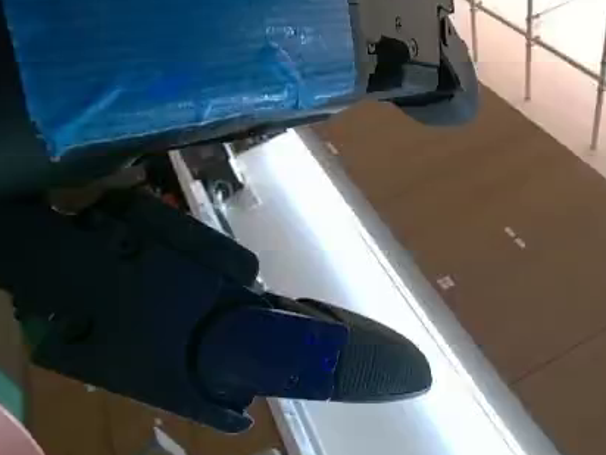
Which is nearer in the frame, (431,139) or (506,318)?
(506,318)

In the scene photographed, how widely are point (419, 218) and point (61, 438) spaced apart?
5.144 feet

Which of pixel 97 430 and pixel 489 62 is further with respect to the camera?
pixel 489 62

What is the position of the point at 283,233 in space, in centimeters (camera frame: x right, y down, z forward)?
(-9.4, 2.9, 297.3)

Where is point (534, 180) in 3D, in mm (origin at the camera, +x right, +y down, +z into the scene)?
(996, -202, 2388)

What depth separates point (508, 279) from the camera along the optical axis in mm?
2098

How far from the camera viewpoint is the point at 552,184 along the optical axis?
2340 mm

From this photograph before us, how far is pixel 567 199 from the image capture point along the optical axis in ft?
7.442

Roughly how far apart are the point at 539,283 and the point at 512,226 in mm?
299

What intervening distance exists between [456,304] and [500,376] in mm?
328

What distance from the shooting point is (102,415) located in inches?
83.80

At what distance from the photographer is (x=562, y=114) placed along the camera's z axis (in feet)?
9.878

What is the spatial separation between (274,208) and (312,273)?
0.529 meters

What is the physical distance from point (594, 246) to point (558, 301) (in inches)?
11.48

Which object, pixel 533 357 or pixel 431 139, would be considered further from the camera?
pixel 431 139

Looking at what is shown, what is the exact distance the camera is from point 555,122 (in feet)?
9.886

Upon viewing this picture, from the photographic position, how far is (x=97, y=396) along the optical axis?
2186 mm

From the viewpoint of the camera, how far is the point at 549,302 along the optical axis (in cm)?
197.9

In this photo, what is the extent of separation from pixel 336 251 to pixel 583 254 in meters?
1.144

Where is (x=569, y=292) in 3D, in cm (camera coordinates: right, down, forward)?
(95.4, 23.3, 198.0)

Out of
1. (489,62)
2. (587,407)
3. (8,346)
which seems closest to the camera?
(587,407)

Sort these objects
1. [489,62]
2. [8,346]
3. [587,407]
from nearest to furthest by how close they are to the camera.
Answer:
[587,407] < [8,346] < [489,62]

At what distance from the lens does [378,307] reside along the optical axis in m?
2.497
